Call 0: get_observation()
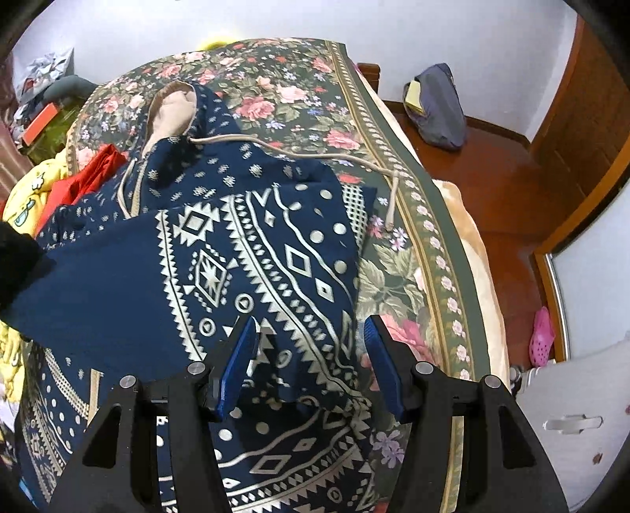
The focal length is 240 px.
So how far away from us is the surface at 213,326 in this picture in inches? 5.7
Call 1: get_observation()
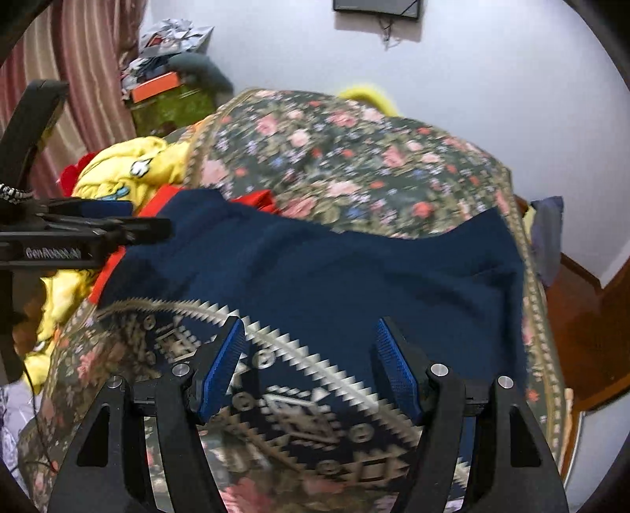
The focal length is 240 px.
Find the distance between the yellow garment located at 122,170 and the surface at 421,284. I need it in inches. 20.2
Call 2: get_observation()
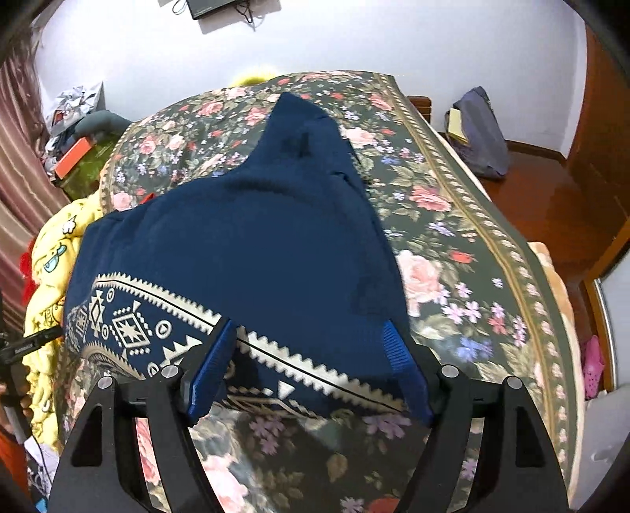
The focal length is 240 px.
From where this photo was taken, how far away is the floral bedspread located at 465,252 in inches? 7.0
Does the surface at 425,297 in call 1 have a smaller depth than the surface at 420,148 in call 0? yes
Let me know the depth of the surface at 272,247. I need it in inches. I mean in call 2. 5.5
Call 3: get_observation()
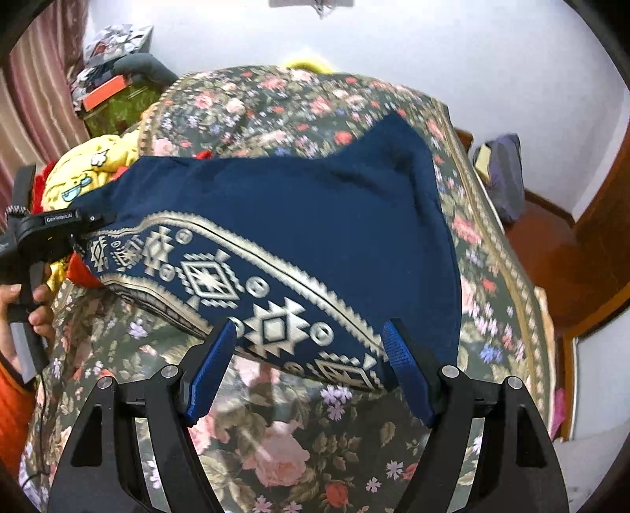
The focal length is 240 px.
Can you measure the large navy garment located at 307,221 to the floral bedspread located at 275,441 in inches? 6.2
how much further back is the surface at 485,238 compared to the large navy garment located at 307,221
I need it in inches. 3.8
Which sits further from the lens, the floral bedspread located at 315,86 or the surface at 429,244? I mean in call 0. floral bedspread located at 315,86
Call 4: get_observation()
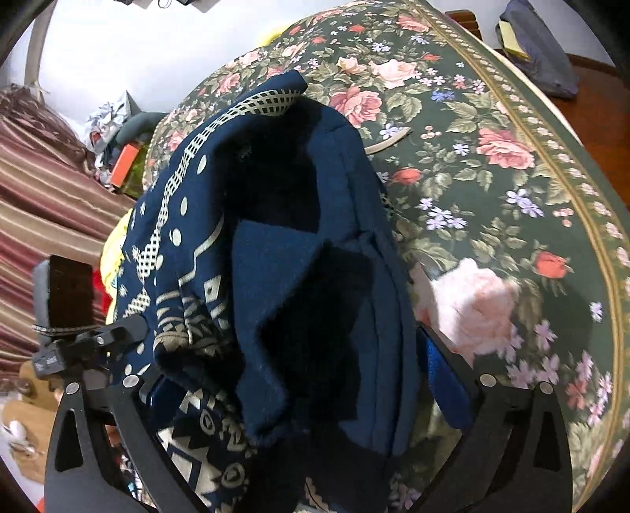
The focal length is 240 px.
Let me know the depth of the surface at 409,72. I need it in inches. 7.8
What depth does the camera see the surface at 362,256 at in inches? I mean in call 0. 6.9
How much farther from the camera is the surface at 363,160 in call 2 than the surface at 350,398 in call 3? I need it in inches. 6.4
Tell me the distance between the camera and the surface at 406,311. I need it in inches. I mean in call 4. 3.4
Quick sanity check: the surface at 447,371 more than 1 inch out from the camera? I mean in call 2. yes
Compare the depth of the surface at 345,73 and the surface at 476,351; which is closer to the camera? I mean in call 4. surface at 476,351
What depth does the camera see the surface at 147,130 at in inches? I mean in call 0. 11.3
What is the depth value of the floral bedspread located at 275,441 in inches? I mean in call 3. 5.0
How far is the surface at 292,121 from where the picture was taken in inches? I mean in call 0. 12.7
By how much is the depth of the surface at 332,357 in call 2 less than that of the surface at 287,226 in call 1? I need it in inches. 4.3
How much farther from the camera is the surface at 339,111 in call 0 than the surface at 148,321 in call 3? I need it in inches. 6.2
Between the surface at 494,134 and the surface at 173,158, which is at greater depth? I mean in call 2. surface at 494,134
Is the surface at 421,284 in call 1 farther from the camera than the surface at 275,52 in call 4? no
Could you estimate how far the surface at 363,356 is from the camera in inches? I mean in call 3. 5.8
